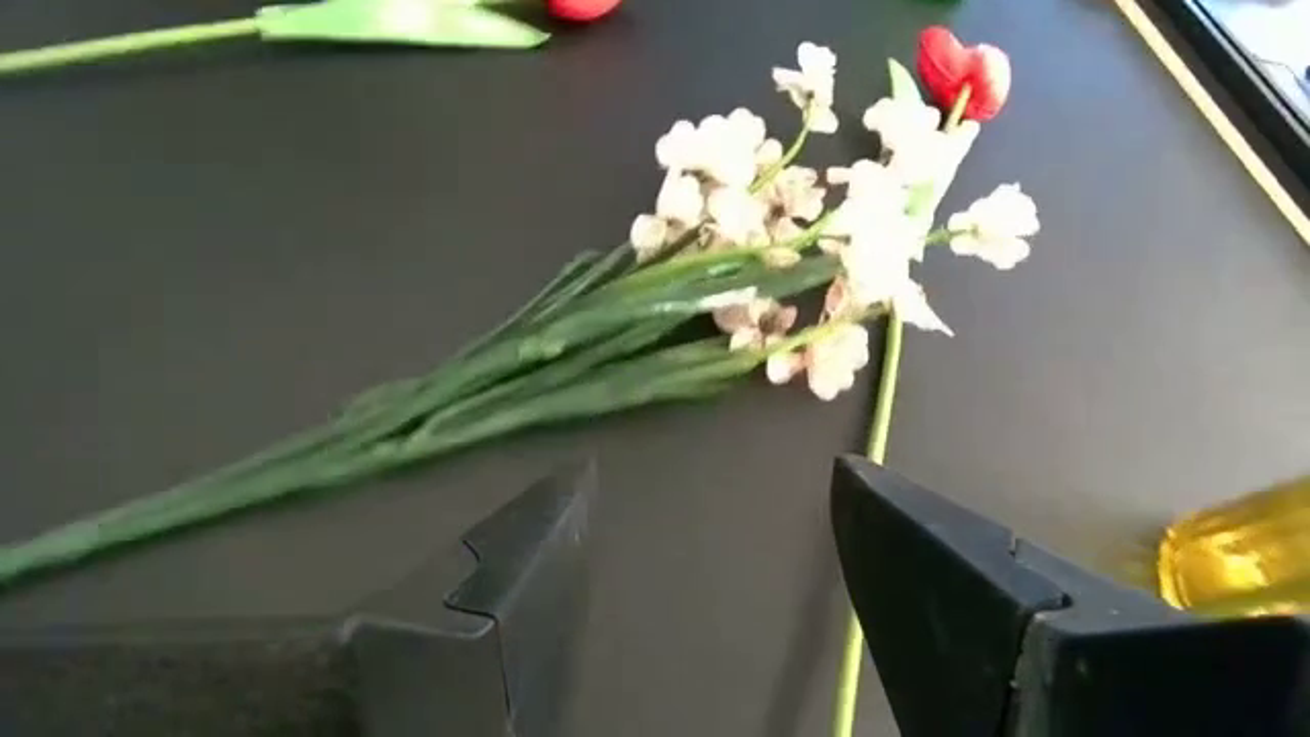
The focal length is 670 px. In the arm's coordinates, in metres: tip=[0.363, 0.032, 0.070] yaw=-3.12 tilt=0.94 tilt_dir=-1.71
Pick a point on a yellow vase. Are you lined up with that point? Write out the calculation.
Yellow vase: pixel (1235, 551)
Going straight down, the gripper lands at: (649, 590)
Gap right in the picture ~ 0.172 m
Gap up in the picture ~ 0.016 m
Picture right, in the arm's axes = (cos(yaw), sin(yaw)) = (cos(-3.12), sin(-3.12)) = (-1.000, -0.022)
Picture up, in the arm's axes = (-sin(yaw), cos(yaw)) = (0.022, -1.000)
Move = gap right * picture right + gap up * picture up = 0.172 * (-1.000, -0.022) + 0.016 * (0.022, -1.000) = (-0.172, -0.020) m
Target = tip + move = (0.363, 0.032) + (-0.172, -0.020) = (0.191, 0.012) m
Distance to move = sqrt((-0.172)**2 + (-0.020)**2) = 0.173 m
Lined up (within 0.02 m)? 0.173 >= 0.02, so no
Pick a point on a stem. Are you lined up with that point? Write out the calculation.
Stem: pixel (78, 52)
Going straight down, the gripper lands at: (649, 590)
Gap right in the picture ~ -0.191 m
Gap up in the picture ~ 0.153 m
Picture right, in the arm's axes = (cos(yaw), sin(yaw)) = (cos(-3.12), sin(-3.12)) = (-1.000, -0.022)
Picture up, in the arm's axes = (-sin(yaw), cos(yaw)) = (0.022, -1.000)
Move = gap right * picture right + gap up * picture up = -0.191 * (-1.000, -0.022) + 0.153 * (0.022, -1.000) = (0.194, -0.149) m
Target = tip + move = (0.363, 0.032) + (0.194, -0.149) = (0.557, -0.117) m
Distance to move = sqrt(0.194**2 + (-0.149)**2) = 0.245 m
Lined up (within 0.02 m)? 0.245 >= 0.02, so no
